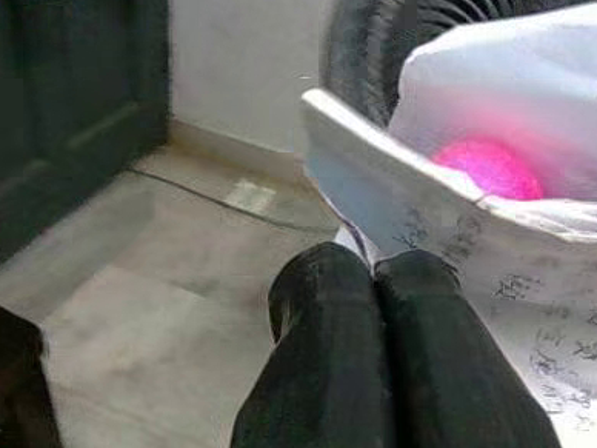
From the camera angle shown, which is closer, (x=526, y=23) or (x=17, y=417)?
(x=526, y=23)

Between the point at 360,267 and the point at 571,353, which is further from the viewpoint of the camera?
the point at 571,353

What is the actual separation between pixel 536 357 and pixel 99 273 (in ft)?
3.759

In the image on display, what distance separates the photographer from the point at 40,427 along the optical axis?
59.7 cm

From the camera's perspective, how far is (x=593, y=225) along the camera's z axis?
0.102 metres

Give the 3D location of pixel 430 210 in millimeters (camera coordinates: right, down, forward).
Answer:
(22, -2, 106)

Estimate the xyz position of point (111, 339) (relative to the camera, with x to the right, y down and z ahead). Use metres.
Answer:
(-0.314, 0.195, 1.056)

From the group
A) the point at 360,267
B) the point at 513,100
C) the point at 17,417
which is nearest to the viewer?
the point at 360,267

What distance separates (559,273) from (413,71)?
4.5cm

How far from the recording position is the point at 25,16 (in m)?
1.044

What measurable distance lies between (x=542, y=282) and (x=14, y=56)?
1.104 m

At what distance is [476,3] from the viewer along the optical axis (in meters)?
0.452

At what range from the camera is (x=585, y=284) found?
0.106 meters

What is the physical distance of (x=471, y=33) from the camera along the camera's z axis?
0.116 meters

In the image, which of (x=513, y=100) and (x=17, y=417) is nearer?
(x=513, y=100)

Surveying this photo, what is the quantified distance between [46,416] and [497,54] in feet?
1.968

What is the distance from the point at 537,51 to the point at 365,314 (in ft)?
0.220

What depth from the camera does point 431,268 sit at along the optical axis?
0.092 m

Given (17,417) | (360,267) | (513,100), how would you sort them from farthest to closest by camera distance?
(17,417)
(513,100)
(360,267)

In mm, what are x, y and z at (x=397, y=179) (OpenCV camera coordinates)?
(17, -7, 105)

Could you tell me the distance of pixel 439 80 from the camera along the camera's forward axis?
115 millimetres

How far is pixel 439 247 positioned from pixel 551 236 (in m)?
0.019

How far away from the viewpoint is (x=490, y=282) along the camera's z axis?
11.0 cm
